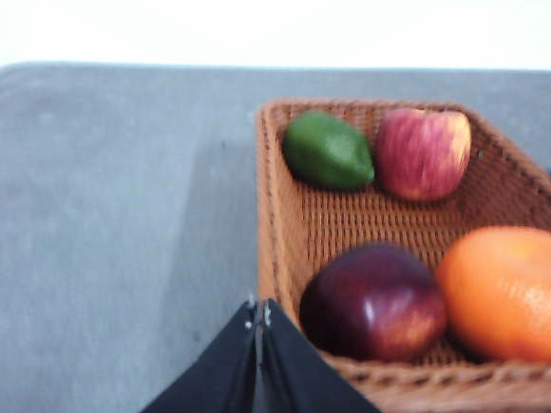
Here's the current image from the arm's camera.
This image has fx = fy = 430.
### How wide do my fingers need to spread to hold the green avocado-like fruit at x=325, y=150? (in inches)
around 3.1 in

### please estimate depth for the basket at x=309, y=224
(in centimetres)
around 32.9 cm

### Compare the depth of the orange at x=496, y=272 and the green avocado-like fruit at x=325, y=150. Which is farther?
the green avocado-like fruit

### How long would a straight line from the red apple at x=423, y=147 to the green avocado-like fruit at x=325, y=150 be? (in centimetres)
around 7.2 cm

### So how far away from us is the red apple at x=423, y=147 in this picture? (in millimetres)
around 318 mm

